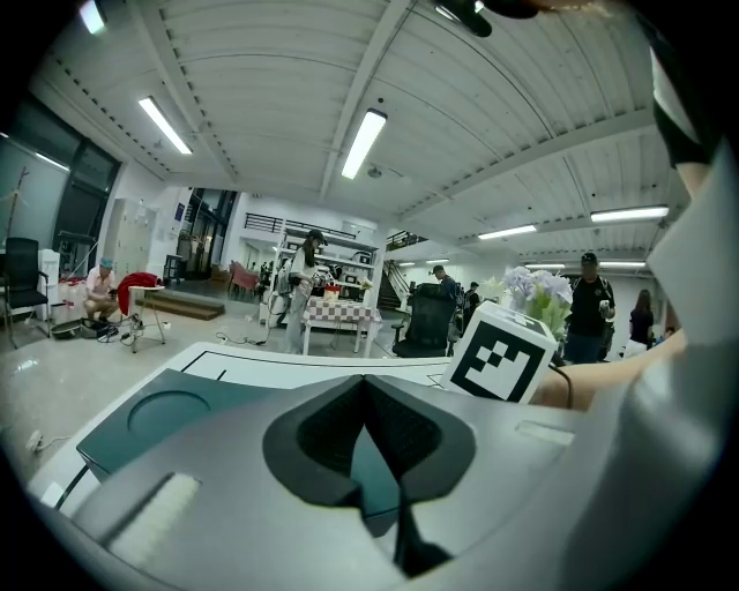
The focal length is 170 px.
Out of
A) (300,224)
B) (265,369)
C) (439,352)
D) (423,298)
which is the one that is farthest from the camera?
(300,224)

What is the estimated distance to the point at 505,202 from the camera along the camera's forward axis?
2.462m

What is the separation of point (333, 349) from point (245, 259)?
13.168 feet

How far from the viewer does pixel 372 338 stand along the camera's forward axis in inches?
82.64

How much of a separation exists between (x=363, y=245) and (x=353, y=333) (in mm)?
1858

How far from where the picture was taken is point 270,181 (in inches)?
122.64

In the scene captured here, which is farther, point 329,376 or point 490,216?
point 490,216

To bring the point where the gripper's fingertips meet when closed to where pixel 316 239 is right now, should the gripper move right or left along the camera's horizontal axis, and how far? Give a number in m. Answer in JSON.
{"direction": "left", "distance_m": 0.587}

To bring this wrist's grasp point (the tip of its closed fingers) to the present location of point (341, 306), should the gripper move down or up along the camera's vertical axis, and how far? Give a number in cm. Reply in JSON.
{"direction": "down", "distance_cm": 10.2}

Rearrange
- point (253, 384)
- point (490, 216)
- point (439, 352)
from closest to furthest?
point (253, 384) → point (439, 352) → point (490, 216)

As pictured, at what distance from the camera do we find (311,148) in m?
2.114

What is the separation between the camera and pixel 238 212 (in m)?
3.956

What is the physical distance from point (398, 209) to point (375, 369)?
4.074 meters

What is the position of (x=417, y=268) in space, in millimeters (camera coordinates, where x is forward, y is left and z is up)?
(5342, -1621, 771)

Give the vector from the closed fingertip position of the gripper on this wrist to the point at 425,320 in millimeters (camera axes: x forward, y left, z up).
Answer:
(1831, -680, -267)

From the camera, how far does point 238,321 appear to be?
279.3cm

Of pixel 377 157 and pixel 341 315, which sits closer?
pixel 341 315

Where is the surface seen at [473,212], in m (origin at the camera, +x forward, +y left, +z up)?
(3.149, -2.279, 1.688)

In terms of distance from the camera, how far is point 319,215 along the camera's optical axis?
5.036 meters

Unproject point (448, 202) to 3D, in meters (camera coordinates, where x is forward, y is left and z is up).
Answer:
(3.020, -1.625, 1.779)

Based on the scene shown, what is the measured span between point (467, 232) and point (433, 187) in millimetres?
2101

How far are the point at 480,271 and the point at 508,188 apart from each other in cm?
289.2

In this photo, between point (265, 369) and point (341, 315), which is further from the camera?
point (341, 315)

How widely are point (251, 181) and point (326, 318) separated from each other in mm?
3497

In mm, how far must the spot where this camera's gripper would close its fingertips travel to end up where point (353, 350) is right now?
2744

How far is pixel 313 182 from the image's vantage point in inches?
122.84

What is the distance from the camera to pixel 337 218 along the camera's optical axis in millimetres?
5181
